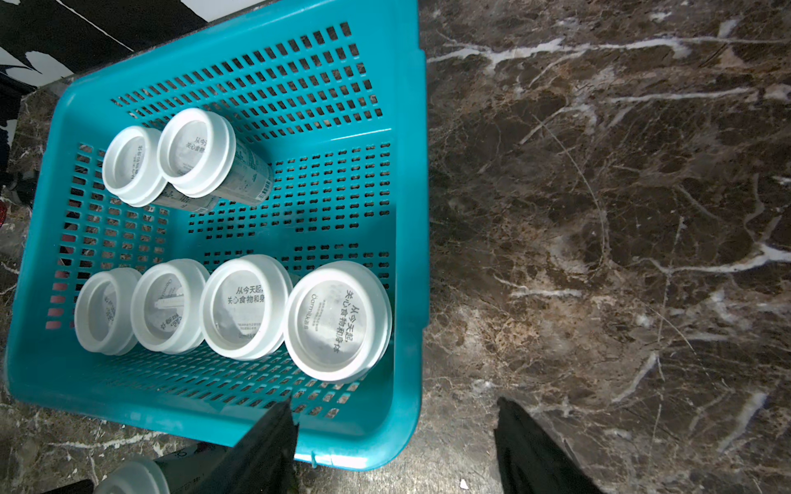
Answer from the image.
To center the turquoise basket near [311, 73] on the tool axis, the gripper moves 6.7 cm left and 11.0 cm up.
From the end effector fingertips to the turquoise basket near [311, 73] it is 23.7 cm.
